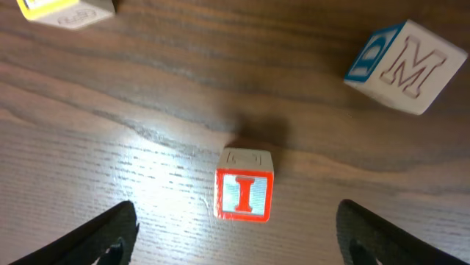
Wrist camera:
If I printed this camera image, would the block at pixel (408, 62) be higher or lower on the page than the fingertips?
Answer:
Higher
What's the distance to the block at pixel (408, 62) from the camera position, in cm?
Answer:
Around 10.0 cm
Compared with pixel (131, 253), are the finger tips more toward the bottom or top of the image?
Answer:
Top
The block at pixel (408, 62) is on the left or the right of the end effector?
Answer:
Right
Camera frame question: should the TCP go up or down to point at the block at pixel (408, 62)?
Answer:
Up
